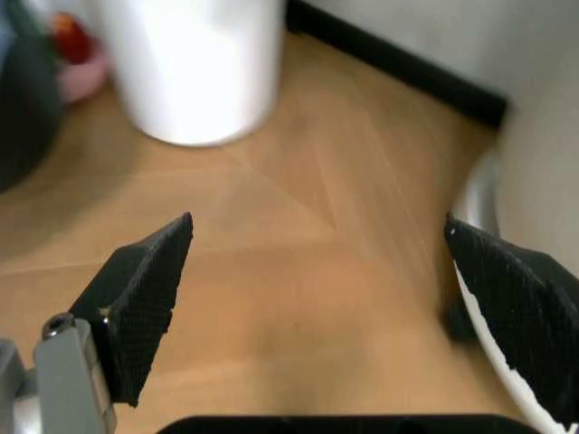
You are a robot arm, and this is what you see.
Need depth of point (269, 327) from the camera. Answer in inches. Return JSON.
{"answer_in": 15.8}

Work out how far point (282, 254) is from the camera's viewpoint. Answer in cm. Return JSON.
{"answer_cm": 46.4}

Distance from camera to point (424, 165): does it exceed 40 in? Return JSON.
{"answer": false}

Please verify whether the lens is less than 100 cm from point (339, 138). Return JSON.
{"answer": true}

